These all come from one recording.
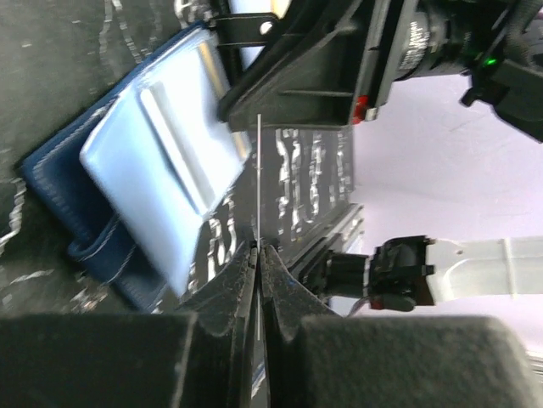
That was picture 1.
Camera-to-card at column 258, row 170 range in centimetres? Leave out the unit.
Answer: 32.7
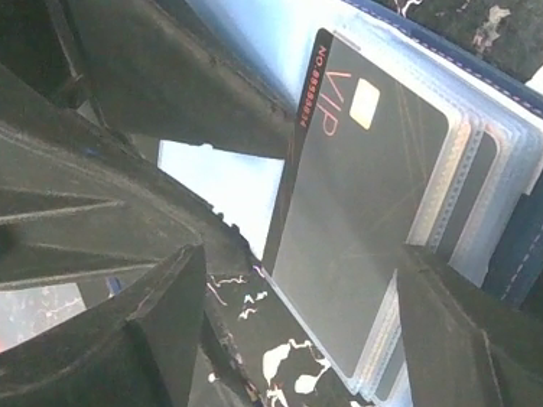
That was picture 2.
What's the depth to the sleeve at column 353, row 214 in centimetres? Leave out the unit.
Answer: 16.7
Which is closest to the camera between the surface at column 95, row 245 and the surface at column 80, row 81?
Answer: surface at column 95, row 245
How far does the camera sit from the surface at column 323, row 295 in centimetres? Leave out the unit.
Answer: 18.6
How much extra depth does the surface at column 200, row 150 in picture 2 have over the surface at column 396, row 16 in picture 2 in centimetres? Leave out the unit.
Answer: 6.8
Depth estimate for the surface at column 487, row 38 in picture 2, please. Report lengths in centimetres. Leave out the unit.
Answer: 14.2
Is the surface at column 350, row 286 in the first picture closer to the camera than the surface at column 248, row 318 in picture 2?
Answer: no
